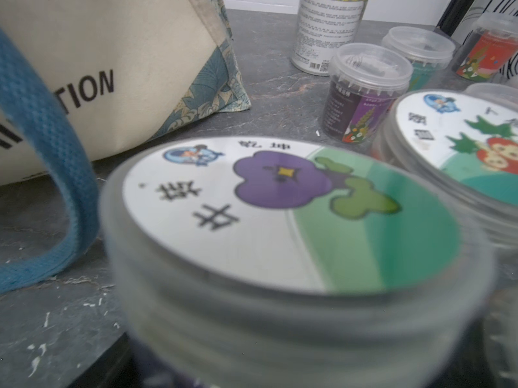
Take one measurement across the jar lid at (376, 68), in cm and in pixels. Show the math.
Real size: about 6.5 cm
Edge pixels: (335, 54), (409, 79)
Size in the image = sqrt((409 - 335)^2 + (79 - 54)^2) = 78 px
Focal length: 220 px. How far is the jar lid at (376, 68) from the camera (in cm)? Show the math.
Depth = focal length * real size / size in the image = 220 * 6.5 / 78 = 18.3 cm
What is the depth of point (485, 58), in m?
0.302
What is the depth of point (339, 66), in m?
0.189
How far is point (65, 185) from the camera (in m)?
0.083
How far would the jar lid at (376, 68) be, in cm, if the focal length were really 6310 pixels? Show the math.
Depth = focal length * real size / size in the image = 6310 * 6.5 / 78 = 525.8 cm
